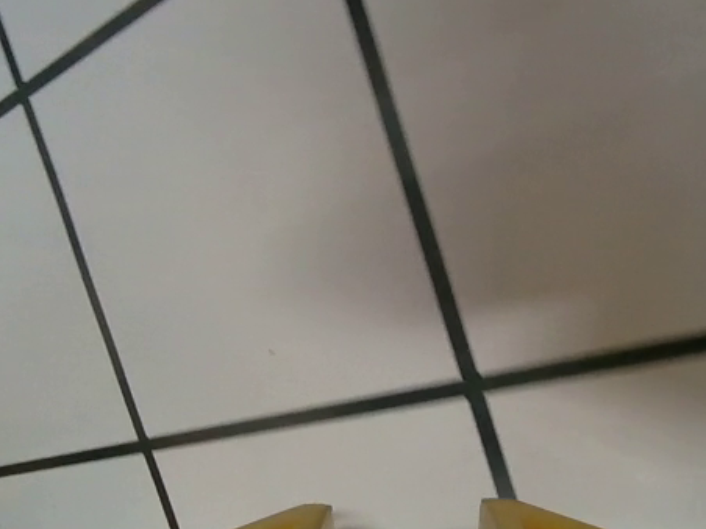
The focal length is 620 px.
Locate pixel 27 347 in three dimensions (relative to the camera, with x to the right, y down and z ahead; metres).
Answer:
(-0.098, 0.025, 0.191)

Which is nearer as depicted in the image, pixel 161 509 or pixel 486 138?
pixel 486 138

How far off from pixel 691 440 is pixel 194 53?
127 mm

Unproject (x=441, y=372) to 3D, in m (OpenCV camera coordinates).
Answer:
(0.018, 0.022, 0.122)

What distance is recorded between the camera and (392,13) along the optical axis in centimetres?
11.7

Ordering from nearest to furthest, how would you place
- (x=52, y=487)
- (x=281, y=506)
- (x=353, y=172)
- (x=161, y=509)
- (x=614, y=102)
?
1. (x=614, y=102)
2. (x=353, y=172)
3. (x=281, y=506)
4. (x=161, y=509)
5. (x=52, y=487)

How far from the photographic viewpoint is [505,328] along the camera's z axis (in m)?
0.114

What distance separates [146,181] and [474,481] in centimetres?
10.4

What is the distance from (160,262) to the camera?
0.157 meters

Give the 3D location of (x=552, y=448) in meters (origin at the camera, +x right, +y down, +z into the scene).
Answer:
(0.038, 0.035, 0.112)

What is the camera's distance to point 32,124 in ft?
0.569

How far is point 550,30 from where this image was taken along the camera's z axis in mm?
103

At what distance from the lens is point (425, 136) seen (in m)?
0.117

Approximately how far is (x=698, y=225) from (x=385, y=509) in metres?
0.087

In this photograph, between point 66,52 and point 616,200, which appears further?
point 66,52

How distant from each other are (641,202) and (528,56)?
0.102ft

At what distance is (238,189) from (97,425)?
0.089m

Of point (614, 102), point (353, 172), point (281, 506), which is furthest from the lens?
point (281, 506)

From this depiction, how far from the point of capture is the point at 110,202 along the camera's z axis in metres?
0.162

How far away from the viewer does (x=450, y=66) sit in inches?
4.43

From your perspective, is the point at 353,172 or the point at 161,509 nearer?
the point at 353,172

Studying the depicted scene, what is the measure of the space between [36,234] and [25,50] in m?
0.049

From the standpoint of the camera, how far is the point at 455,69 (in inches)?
4.41
